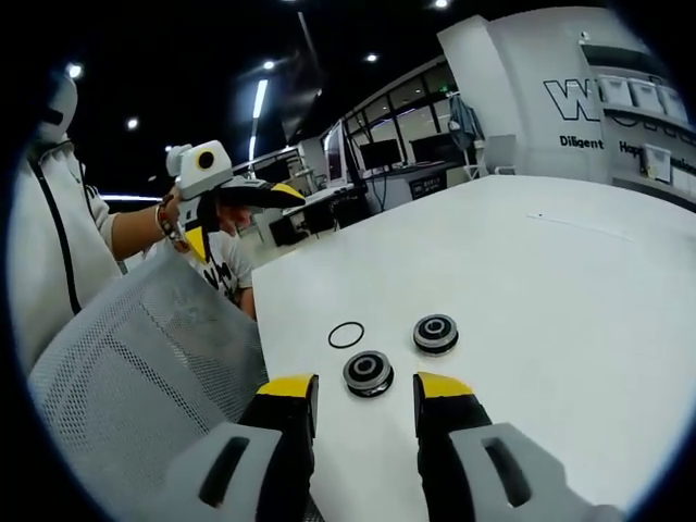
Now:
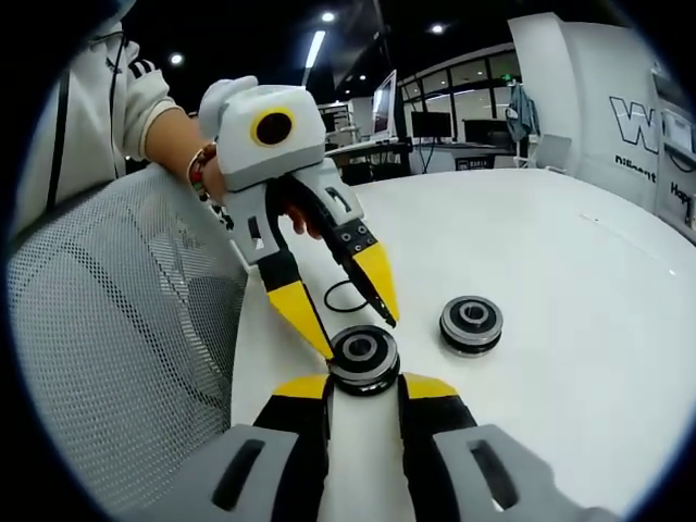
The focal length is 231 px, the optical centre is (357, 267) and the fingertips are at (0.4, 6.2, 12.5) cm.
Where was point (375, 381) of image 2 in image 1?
[379, 385]
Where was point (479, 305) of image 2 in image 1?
[437, 320]
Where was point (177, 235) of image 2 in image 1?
[187, 313]
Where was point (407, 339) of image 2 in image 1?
[393, 354]
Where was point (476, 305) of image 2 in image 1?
[436, 320]
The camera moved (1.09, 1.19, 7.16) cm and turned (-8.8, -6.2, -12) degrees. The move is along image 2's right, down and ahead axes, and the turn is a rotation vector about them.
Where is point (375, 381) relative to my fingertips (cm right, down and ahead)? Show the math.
Match in image 1: (379, 385)
Lens distortion: too large to triangulate
Depth by eye ≈ 11.0 cm
Right of the camera ≈ 1.0 cm
Down from the camera ≈ 6.0 cm
From the fingertips = (right, down, depth) - fingertips = (1.0, 6.0, 11.0) - (0.4, 6.2, 12.5) = (0.6, -0.2, -1.5) cm
Would the fingertips close on that exact spot? yes
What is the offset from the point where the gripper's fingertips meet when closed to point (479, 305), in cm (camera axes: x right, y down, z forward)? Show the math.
Match in image 1: (437, 320)
Lens distortion: too large to triangulate
Depth by eye ≈ 13.3 cm
Right of the camera ≈ 7.9 cm
Down from the camera ≈ 2.5 cm
From the fingertips = (right, down, depth) - fingertips = (7.9, 2.5, 13.3) - (0.4, 6.2, 12.5) = (7.5, -3.7, 0.8) cm
Would the fingertips close on that exact spot? no
